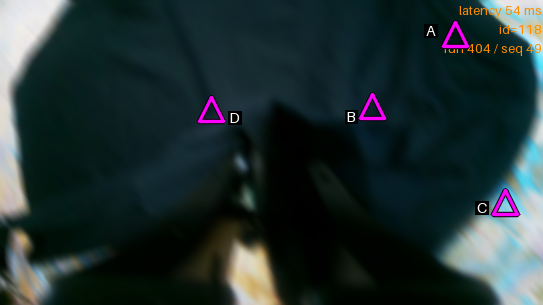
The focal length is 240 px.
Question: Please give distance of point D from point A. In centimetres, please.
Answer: Roughly 17.7 centimeters.

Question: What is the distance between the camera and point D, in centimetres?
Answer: Maybe 21.1 centimeters.

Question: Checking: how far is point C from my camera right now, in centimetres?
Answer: Close to 14.0 centimeters.

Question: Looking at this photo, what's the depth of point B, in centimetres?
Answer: Approximately 15.5 centimeters.

